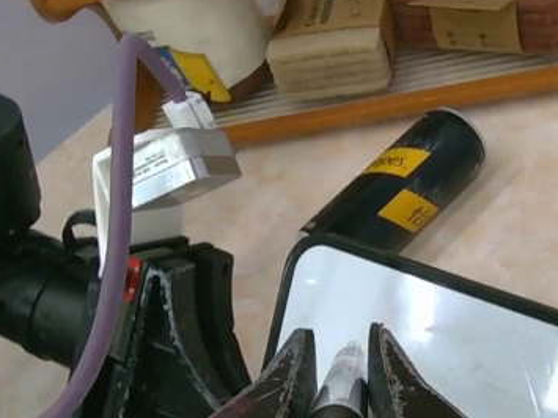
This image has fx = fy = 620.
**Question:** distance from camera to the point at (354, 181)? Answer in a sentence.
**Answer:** The point at (354, 181) sits 16.7 inches from the camera.

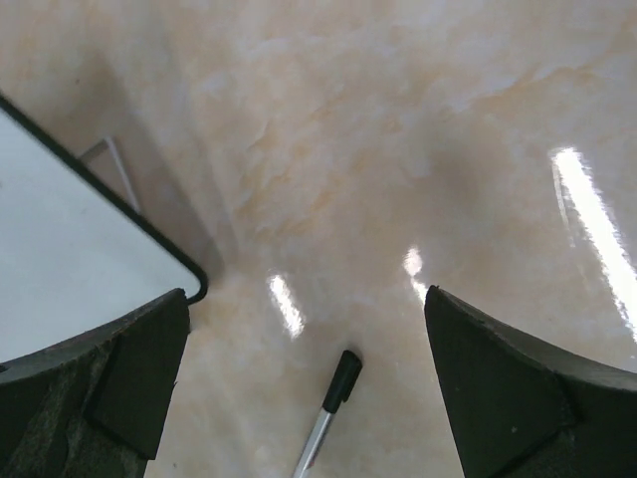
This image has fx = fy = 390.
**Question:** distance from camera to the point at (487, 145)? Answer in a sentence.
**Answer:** The point at (487, 145) sits 8.0 inches from the camera.

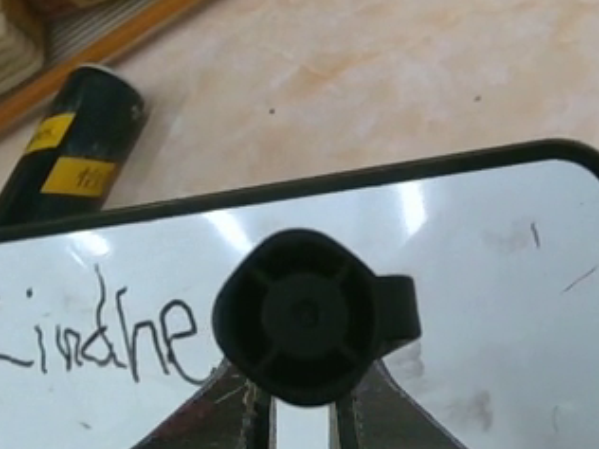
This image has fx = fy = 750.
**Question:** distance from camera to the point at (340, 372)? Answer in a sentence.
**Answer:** The point at (340, 372) sits 3.0 inches from the camera.

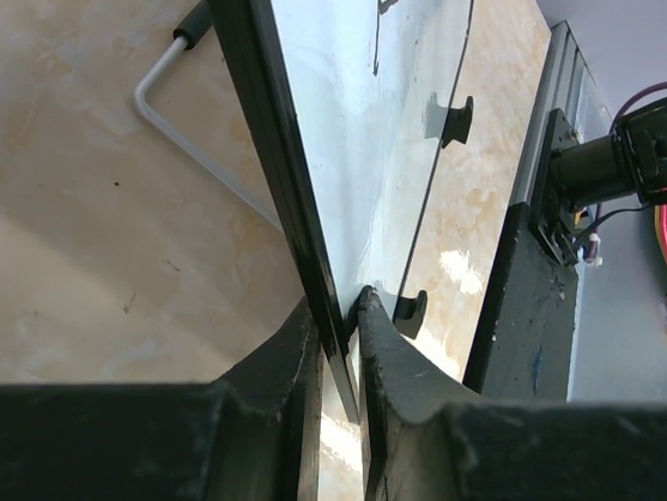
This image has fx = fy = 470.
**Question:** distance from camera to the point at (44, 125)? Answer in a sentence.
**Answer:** The point at (44, 125) sits 6.2 inches from the camera.

